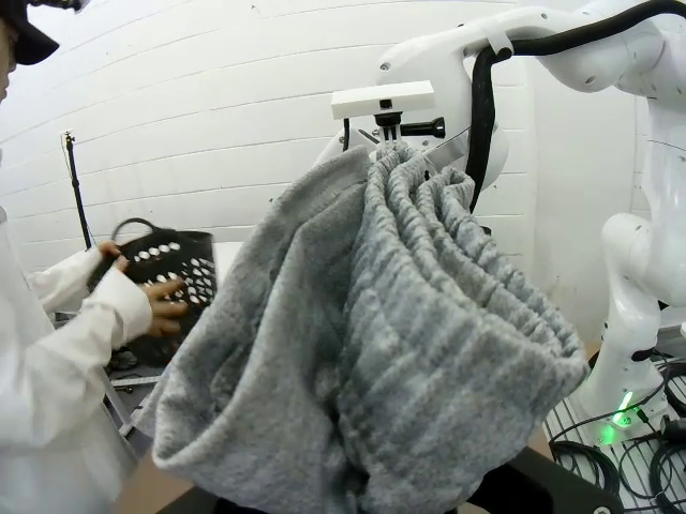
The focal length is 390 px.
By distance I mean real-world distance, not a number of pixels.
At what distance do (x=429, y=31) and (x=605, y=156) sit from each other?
3.116ft

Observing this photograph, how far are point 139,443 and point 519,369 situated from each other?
6.710 feet

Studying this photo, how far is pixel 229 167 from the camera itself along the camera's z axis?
1.683m

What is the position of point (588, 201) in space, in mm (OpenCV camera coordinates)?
(1114, -270, 1486)

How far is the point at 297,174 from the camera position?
1.649 meters

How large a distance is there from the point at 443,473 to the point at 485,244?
0.056 m

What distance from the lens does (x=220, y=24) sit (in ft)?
4.798

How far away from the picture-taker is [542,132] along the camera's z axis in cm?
142.3

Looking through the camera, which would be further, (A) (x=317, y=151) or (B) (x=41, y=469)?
(A) (x=317, y=151)

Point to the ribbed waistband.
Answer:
(429, 322)

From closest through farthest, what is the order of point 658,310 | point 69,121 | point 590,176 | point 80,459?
point 80,459
point 658,310
point 590,176
point 69,121

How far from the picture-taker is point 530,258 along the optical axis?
5.306 ft

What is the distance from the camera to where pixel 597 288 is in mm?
1614

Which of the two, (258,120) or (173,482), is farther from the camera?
(258,120)

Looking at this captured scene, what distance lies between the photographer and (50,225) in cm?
192.2

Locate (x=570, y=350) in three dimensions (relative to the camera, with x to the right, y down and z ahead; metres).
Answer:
(0.048, 0.019, 0.070)

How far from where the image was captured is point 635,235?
0.518 meters

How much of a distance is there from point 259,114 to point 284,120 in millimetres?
118
